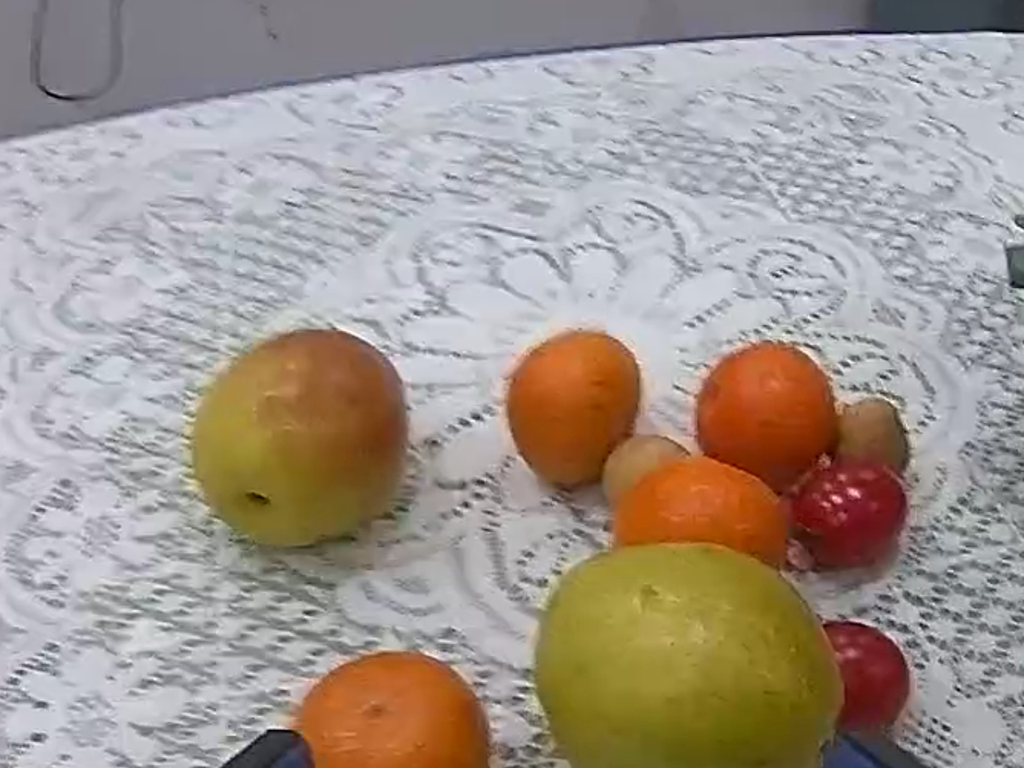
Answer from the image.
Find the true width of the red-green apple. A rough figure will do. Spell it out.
six centimetres
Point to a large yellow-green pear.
x=687, y=685
